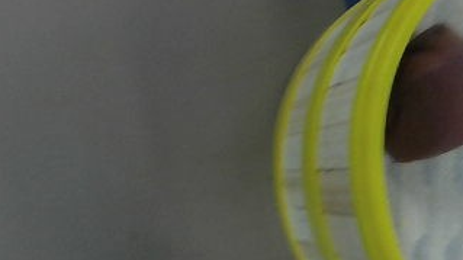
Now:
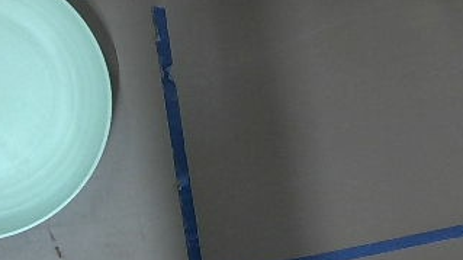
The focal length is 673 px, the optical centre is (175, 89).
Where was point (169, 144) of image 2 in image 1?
out of view
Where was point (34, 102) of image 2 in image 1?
out of view
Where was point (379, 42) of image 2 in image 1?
out of view
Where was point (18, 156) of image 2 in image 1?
out of view
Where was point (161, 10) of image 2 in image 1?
out of view
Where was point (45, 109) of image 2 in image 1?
out of view
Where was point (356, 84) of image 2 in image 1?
out of view
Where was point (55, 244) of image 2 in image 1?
out of view
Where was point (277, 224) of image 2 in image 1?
out of view
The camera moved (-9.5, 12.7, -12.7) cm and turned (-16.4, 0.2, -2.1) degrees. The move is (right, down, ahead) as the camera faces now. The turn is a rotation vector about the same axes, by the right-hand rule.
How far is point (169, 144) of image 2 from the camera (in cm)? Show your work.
Match in image 1: out of view, so can't triangulate
Depth by eye ~ 51.1 cm
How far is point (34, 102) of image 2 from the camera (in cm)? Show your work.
Match in image 1: out of view, so can't triangulate
Depth by eye ~ 49.2 cm
